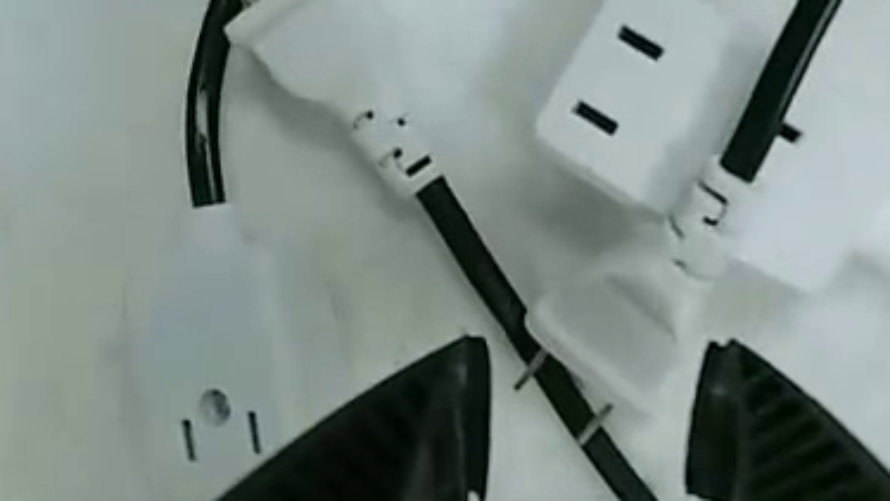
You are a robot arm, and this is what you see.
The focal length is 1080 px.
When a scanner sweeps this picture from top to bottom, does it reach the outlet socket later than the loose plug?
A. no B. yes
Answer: A. no
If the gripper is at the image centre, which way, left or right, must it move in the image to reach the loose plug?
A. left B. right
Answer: B. right
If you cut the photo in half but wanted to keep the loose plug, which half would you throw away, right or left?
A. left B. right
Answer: A. left
